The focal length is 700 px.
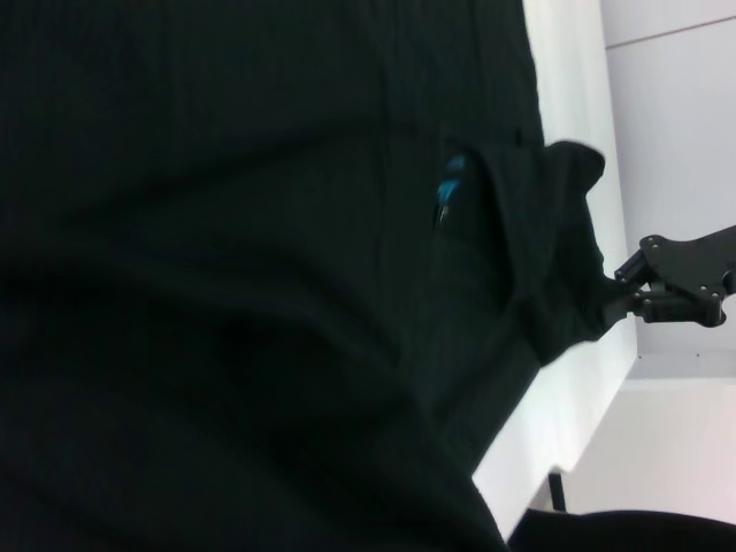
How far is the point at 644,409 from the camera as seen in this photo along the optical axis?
105.4 cm

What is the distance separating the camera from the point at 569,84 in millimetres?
669

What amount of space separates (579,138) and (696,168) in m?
0.24

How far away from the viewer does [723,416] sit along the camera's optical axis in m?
1.00

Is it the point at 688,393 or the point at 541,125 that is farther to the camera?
the point at 688,393

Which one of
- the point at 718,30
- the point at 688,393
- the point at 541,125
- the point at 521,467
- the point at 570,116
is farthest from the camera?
the point at 688,393

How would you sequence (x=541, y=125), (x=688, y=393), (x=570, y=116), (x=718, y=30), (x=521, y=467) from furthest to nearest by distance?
(x=688, y=393)
(x=718, y=30)
(x=570, y=116)
(x=541, y=125)
(x=521, y=467)

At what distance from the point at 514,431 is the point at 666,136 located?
568 millimetres

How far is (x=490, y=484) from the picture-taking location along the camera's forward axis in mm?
394

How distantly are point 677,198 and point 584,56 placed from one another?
0.23m

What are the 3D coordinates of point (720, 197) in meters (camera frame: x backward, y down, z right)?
(-0.838, -0.099, 0.427)

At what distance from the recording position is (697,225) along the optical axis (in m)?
0.86

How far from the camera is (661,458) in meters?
1.05

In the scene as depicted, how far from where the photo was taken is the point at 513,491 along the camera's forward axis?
42.5cm

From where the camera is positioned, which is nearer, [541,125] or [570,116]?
[541,125]

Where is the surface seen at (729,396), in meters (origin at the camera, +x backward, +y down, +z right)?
(-0.995, 0.163, 0.520)

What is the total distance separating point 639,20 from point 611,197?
0.745 feet

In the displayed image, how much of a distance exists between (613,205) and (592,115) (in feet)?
0.38

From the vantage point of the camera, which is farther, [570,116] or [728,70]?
[728,70]

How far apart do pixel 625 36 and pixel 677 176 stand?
0.18m

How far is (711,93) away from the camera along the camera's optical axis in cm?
82.5

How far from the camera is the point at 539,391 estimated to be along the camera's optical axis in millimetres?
491

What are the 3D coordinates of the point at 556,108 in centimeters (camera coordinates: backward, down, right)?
(-61.4, -15.0, 17.1)
